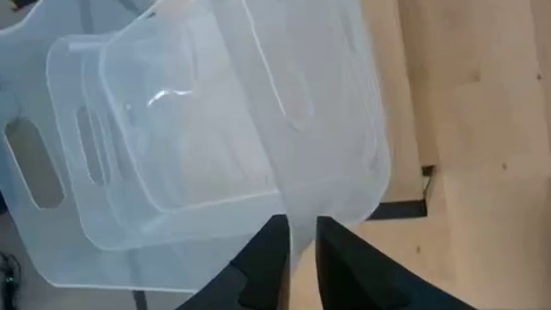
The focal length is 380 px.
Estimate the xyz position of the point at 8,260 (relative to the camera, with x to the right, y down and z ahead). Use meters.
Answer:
(-1.530, 0.602, 2.117)

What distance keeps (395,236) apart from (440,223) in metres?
0.05

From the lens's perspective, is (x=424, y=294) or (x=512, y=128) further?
(x=512, y=128)

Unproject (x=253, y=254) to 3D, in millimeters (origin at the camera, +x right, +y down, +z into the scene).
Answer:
(-4, 20, 77)

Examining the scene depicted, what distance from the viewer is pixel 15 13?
1863mm

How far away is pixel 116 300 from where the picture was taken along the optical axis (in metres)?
1.77

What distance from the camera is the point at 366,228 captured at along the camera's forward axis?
423 millimetres

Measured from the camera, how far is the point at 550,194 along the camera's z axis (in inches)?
13.76

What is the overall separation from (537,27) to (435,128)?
12.2 cm

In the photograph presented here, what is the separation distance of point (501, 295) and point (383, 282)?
1.272 ft

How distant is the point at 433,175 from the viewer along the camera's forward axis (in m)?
0.39

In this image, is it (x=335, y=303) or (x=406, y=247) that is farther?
(x=406, y=247)

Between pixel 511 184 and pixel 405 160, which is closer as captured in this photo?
pixel 405 160

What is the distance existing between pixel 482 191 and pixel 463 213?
0.03 meters

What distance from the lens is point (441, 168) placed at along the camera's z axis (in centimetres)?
38.5

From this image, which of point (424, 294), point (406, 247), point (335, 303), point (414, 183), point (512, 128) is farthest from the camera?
point (406, 247)

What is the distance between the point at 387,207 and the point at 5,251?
8.247 feet

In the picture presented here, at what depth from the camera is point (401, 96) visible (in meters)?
0.26

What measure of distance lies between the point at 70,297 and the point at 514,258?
211.9cm

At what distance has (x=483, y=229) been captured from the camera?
37.4cm

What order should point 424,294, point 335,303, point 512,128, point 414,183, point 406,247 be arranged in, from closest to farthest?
1. point 424,294
2. point 335,303
3. point 414,183
4. point 512,128
5. point 406,247

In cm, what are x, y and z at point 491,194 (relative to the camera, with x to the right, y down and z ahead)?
(21.1, 3.8, 36.9)

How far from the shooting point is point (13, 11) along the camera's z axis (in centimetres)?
186.8
